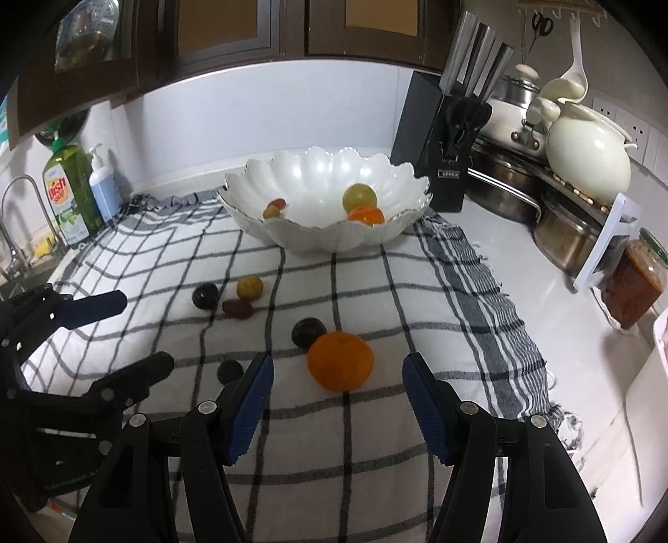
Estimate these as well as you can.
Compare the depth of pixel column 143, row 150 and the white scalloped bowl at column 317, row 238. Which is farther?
It would be pixel column 143, row 150.

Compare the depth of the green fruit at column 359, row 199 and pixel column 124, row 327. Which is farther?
It would be the green fruit at column 359, row 199.

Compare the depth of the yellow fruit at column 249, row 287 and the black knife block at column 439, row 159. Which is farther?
It would be the black knife block.

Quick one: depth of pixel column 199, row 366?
The camera is 19.2 cm from pixel column 199, row 366.

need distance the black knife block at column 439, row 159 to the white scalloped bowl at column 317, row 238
I get 24.7 cm.

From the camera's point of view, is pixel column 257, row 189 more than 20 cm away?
Yes

